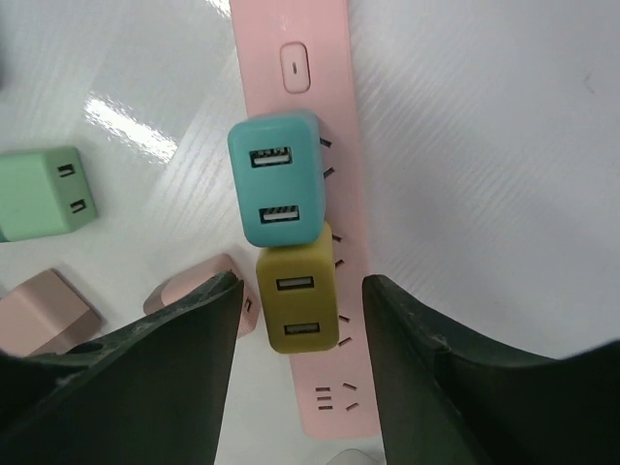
If the image is cropped to the columns between its right edge and the teal cube plug at (46, 199)'s center, is the pink power strip at (334, 387)'s center inside the crop? yes
Scanning the picture right to left like Arabic text, which would you reach first, the pink power strip at (334, 387) or the teal cube plug at (46, 199)? the pink power strip
